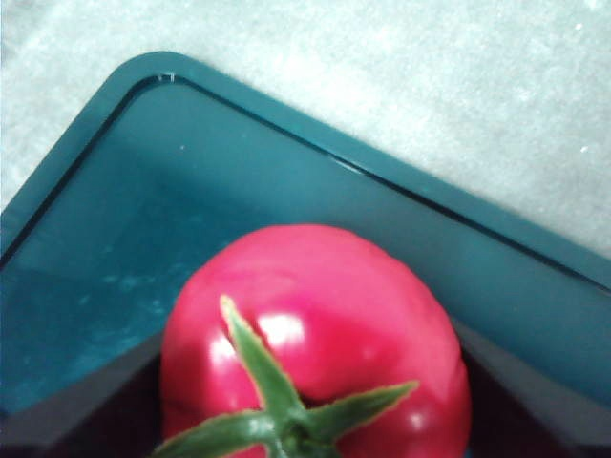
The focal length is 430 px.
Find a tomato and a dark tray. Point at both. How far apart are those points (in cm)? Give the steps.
Tomato: pixel (347, 319), depth ≈ 8.4 cm
Dark tray: pixel (179, 161), depth ≈ 17.5 cm
Difference across the image ≈ 7.6 cm
Depth difference = 17.5 - 8.4 = 9.1 cm
Total distance = √(difference across the image² + depth difference²) = √(7.6² + 9.1²) = 11.9 cm
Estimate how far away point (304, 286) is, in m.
0.087
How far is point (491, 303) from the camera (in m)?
0.152
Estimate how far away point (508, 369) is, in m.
0.089
